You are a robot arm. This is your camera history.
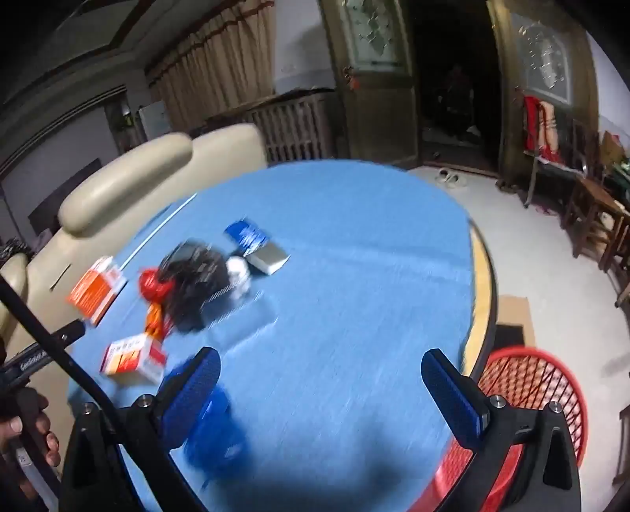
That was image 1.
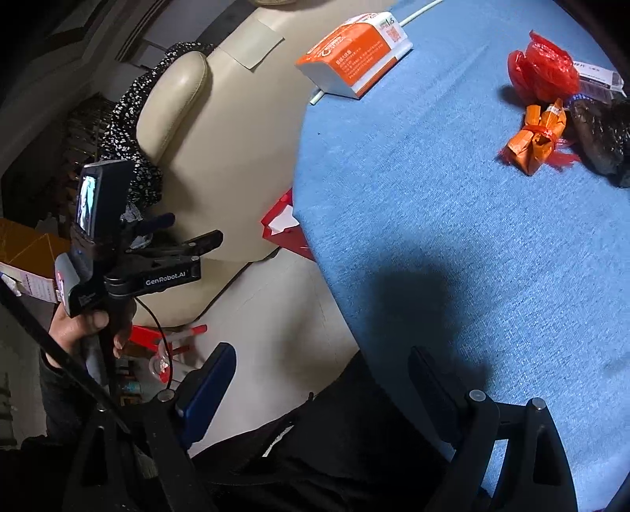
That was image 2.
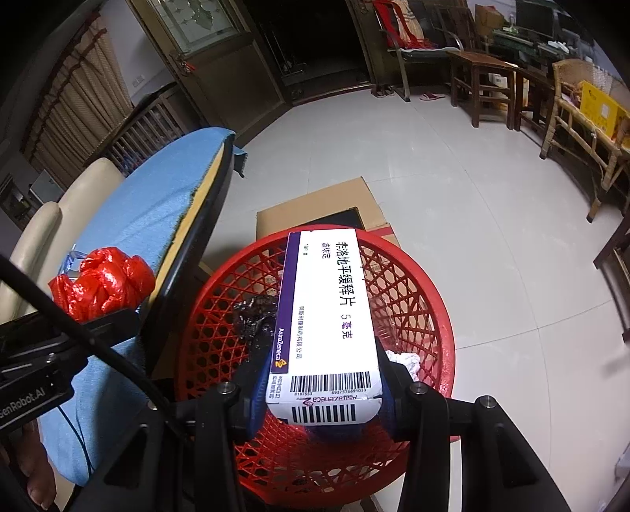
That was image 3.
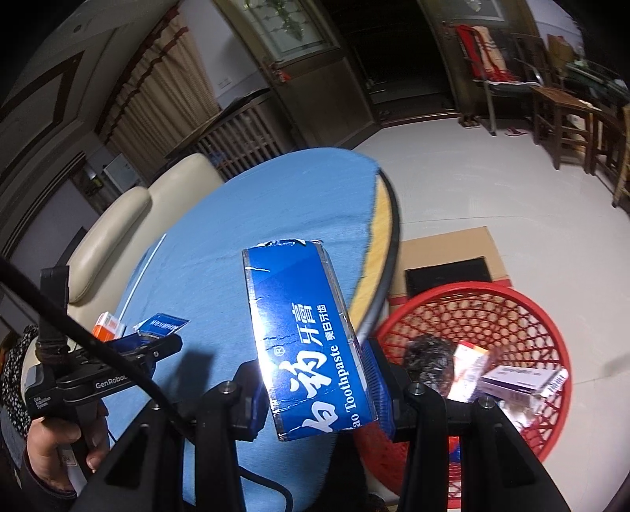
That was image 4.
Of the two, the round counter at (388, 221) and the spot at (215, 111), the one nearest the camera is the round counter at (388, 221).
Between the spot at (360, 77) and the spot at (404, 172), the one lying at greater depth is the spot at (360, 77).
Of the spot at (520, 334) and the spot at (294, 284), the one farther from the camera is the spot at (520, 334).
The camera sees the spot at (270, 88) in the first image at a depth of 2198 millimetres.
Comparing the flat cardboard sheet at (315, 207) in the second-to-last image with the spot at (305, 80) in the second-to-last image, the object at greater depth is the spot at (305, 80) in the second-to-last image.
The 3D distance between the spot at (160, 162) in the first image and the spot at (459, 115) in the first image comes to 3797 millimetres.
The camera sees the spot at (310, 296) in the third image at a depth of 122 millimetres.
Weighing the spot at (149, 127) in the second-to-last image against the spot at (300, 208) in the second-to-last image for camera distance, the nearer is the spot at (300, 208) in the second-to-last image.
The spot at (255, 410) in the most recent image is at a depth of 72 millimetres.
